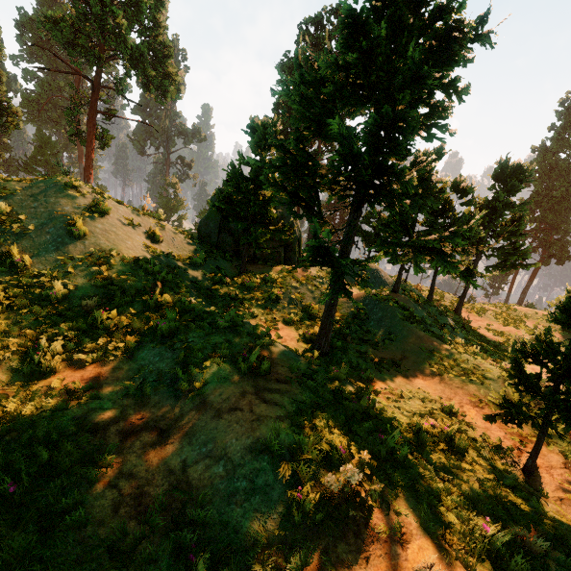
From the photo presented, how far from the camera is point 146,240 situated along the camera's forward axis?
11364 mm

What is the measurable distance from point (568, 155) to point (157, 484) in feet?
226

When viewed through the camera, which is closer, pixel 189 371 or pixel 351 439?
pixel 351 439

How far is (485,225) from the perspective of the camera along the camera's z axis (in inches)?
840

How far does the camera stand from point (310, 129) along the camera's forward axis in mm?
7985

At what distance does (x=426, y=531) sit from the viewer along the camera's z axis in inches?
158

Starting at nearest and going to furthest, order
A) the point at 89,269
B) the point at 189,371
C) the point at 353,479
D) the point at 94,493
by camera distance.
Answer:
the point at 353,479, the point at 94,493, the point at 189,371, the point at 89,269

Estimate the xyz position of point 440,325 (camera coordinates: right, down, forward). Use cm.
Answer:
(694, 180, 1366)

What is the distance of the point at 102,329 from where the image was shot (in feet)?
22.8

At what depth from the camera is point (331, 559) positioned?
11.4ft

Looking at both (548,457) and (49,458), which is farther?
(548,457)

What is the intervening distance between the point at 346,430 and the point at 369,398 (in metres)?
1.81

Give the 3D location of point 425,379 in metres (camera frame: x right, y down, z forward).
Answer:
(4.20, 2.82, 9.14)

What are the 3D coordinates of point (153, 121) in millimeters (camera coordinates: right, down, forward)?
(-32705, -40482, 77364)

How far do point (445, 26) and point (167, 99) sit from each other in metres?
28.9

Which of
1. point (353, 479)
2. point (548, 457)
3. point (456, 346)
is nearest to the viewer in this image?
point (353, 479)

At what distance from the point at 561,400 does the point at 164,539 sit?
618 centimetres

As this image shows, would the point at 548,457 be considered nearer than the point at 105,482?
No

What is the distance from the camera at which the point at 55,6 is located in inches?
2747

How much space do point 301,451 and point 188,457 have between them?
1.63m

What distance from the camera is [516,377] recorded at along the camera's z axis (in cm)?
605

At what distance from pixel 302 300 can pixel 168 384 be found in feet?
25.0

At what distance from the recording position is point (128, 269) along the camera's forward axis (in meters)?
8.93
